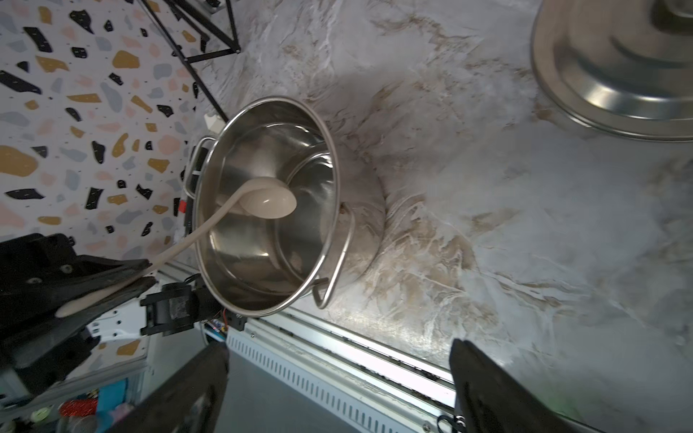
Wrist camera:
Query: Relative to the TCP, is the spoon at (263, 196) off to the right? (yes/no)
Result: No
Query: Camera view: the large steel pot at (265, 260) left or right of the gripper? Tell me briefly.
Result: I'm going with left.
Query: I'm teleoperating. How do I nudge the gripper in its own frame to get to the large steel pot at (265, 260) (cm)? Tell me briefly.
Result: It's 13.1 centimetres left, 16.0 centimetres down and 27.2 centimetres forward.
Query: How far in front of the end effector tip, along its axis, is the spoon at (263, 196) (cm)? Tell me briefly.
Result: Around 21.5 centimetres forward.
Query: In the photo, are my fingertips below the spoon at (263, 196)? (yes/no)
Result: Yes.
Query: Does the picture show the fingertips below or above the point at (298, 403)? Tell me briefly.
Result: In the picture, the fingertips are above the point at (298, 403).
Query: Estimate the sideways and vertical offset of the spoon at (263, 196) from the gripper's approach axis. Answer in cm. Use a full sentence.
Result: It's 9.9 centimetres left and 2.6 centimetres down in the gripper's frame.
